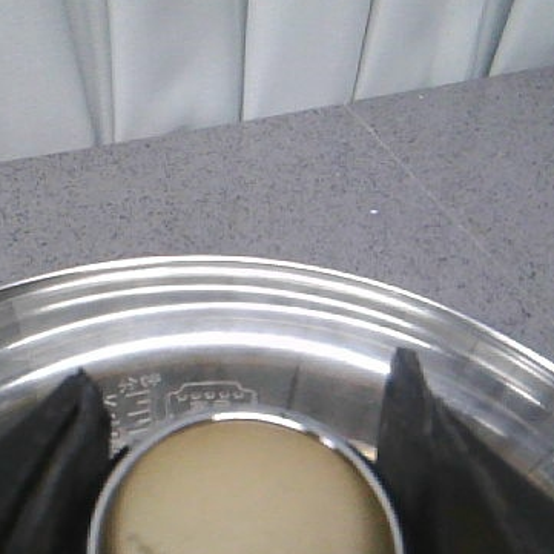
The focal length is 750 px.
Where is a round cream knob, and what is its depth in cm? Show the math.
Pixel: (246, 548)
Edge pixels: (88, 540), (404, 540)
Apparent size = 404 − 88 = 316 px
Actual size ≈ 3.9 cm
Distance = focal length × actual size ÷ apparent size = 750 × 3.9 ÷ 316 = 9.3 cm
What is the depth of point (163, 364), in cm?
19.8
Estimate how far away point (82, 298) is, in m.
0.191
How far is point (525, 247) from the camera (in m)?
0.460
